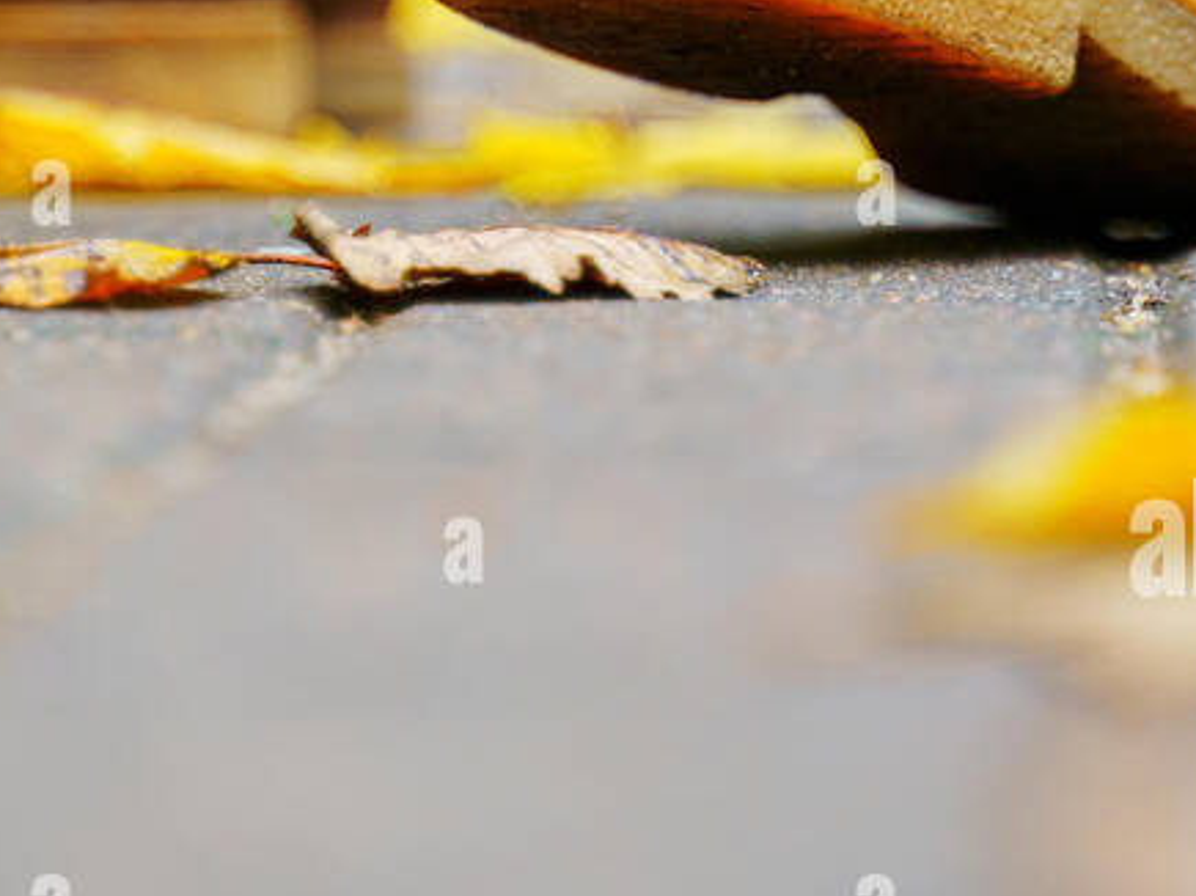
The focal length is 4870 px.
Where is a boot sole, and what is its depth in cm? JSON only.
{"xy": [944, 17], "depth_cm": 75.4}
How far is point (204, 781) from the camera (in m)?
0.518
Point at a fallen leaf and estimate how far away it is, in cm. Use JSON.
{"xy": [229, 155], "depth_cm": 88.8}
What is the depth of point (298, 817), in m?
0.513
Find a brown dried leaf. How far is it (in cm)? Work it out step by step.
Pixel: (526, 259)
Endpoints: (292, 234), (762, 273)
Span in pixels = √((762 − 292)² + (273 − 234)²) = 472 px
True span ≈ 7.1 cm
Depth = focal length × true span / span in pixels = 4870 × 7.1 / 472 = 73.3 cm
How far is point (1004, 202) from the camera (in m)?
0.828
